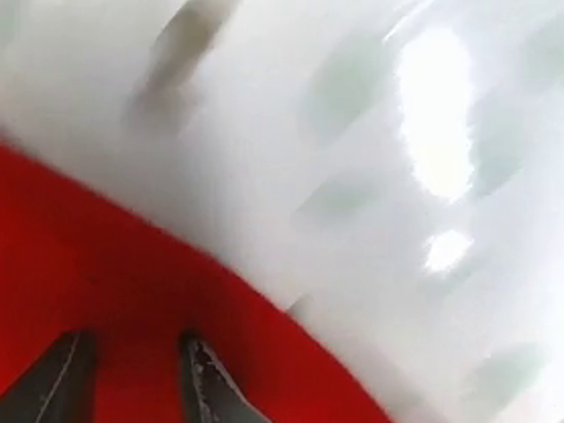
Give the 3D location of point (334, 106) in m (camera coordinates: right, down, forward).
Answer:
(0.008, -0.017, 0.135)

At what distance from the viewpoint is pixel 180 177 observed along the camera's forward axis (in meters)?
0.137

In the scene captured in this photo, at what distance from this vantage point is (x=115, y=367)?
15.1cm

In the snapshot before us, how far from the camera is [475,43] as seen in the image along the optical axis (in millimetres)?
133

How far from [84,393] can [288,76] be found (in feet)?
0.211

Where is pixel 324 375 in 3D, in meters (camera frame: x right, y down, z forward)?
(0.008, 0.032, 0.155)

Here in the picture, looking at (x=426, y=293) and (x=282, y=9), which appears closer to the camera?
(x=282, y=9)

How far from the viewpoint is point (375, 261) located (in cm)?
14.7

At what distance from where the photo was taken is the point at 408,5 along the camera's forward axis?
5.11 inches

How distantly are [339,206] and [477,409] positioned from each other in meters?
0.052

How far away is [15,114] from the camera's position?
13.0 cm

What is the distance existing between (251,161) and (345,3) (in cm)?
3.0

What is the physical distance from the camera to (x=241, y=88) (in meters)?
0.132

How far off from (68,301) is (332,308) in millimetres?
49

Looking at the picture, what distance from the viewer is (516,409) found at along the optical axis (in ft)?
0.530

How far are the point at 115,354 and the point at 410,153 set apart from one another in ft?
0.218

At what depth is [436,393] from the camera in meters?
0.159

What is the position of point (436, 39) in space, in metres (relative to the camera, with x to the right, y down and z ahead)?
(0.024, -0.028, 0.132)

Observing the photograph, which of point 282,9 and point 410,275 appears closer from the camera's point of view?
point 282,9

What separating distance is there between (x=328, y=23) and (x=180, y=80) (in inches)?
1.01
